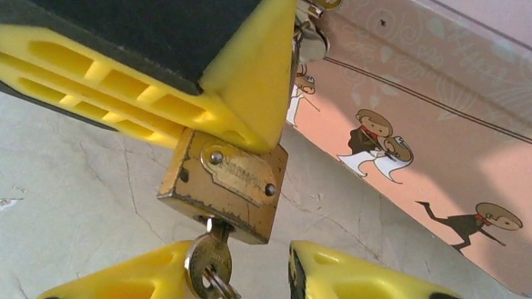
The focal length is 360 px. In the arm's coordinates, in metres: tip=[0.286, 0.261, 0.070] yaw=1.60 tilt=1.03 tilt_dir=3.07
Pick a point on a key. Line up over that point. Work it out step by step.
Key: pixel (209, 264)
Spot straight below the gripper: (244, 259)
Gap right in the image ≈ -0.009 m
Gap up in the image ≈ -0.004 m
Image right, in the arm's axes = (cos(yaw), sin(yaw)) = (cos(1.60), sin(1.60)) = (-0.029, 1.000)
Image up, in the arm's axes = (-sin(yaw), cos(yaw)) = (-1.000, -0.029)
Move = gap right × image right + gap up × image up = -0.009 × (-0.029, 1.000) + (-0.004) × (-1.000, -0.029) = (0.004, -0.009) m
Goal = tip + move = (0.286, 0.261) + (0.004, -0.009) = (0.290, 0.252) m
Length of the move = √(0.004² + (-0.009)²) = 0.010 m
Lined up already (within 0.02 m)? 0.010 < 0.02, so yes
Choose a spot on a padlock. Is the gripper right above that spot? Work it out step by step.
Padlock: pixel (225, 183)
Spot straight below the gripper: (244, 259)
Gap right in the image ≈ -0.007 m
Gap up in the image ≈ 0.012 m
Image right, in the arm's axes = (cos(yaw), sin(yaw)) = (cos(1.60), sin(1.60)) = (-0.029, 1.000)
Image up, in the arm's axes = (-sin(yaw), cos(yaw)) = (-1.000, -0.029)
Move = gap right × image right + gap up × image up = -0.007 × (-0.029, 1.000) + 0.012 × (-1.000, -0.029) = (-0.012, -0.007) m
Goal = tip + move = (0.286, 0.261) + (-0.012, -0.007) = (0.274, 0.254) m
Length of the move = √((-0.012)² + (-0.007)²) = 0.014 m
Lined up (within 0.02 m)? 0.014 < 0.02, so yes
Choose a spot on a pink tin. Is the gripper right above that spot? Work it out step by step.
Pink tin: pixel (425, 87)
Spot straight below the gripper: (244, 259)
Gap right in the image ≈ 0.053 m
Gap up in the image ≈ 0.046 m
Image right, in the arm's axes = (cos(yaw), sin(yaw)) = (cos(1.60), sin(1.60)) = (-0.029, 1.000)
Image up, in the arm's axes = (-sin(yaw), cos(yaw)) = (-1.000, -0.029)
Move = gap right × image right + gap up × image up = 0.053 × (-0.029, 1.000) + 0.046 × (-1.000, -0.029) = (-0.048, 0.052) m
Goal = tip + move = (0.286, 0.261) + (-0.048, 0.052) = (0.238, 0.313) m
Length of the move = √((-0.048)² + 0.052²) = 0.071 m
Lined up (within 0.02 m)? 0.071 ≥ 0.02, so no
